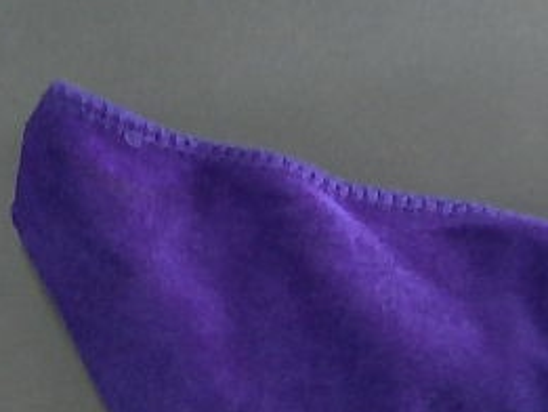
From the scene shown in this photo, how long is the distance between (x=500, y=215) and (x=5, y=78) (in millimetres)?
145

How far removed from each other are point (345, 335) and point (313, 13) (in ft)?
0.30

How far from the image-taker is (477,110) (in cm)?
26.8

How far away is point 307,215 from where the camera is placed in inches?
10.01

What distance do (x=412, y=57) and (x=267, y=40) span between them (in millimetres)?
41

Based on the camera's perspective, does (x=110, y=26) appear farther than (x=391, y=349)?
Yes

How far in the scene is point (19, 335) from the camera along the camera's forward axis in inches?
10.74

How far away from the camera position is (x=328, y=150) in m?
0.27

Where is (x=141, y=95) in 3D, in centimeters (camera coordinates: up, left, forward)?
(3.1, 3.8, 27.7)

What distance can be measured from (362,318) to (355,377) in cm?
1.5

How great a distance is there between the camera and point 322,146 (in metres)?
0.27

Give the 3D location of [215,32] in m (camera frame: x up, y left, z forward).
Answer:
(0.049, 0.017, 0.277)

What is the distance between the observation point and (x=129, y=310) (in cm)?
25.5

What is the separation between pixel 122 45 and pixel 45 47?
23 mm

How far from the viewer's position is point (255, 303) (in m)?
0.26

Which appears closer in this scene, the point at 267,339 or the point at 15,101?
the point at 267,339

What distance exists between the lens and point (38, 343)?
0.893 ft

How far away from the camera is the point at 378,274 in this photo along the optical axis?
251 mm

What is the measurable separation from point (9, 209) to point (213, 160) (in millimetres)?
61

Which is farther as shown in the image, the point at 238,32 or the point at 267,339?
the point at 238,32

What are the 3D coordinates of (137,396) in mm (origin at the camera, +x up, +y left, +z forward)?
(-50, 36, 254)
